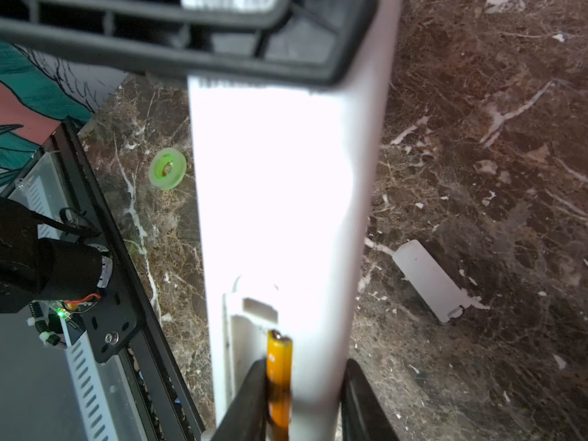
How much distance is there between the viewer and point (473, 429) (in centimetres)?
16.6

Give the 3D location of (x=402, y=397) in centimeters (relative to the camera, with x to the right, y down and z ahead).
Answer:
(8.2, 12.5, 18.5)

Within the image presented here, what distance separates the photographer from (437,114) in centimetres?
23.2

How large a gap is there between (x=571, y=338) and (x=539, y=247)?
5.9cm

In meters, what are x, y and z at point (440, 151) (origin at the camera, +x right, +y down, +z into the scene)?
(0.131, -0.057, 0.223)

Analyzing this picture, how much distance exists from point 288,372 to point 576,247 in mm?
225

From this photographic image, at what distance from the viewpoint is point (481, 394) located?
0.17m

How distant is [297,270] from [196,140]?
0.04 m

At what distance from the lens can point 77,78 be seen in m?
0.46

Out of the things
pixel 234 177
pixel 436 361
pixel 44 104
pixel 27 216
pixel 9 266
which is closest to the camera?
pixel 234 177

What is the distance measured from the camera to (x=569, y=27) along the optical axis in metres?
0.21

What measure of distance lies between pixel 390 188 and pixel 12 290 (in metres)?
0.34

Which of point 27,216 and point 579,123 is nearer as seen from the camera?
point 579,123

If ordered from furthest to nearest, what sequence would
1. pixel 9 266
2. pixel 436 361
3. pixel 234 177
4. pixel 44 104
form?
pixel 44 104 → pixel 9 266 → pixel 436 361 → pixel 234 177

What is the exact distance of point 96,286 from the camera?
0.31m

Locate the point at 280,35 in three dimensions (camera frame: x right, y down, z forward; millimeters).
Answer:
(-2, -31, 46)

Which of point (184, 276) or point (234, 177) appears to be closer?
point (234, 177)

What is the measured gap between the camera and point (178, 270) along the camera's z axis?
0.30m

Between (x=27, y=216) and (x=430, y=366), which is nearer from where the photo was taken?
(x=430, y=366)

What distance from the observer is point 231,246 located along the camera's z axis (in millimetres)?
71

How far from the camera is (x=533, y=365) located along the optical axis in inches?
6.42

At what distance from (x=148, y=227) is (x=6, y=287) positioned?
0.13m

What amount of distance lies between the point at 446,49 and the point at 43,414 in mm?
589
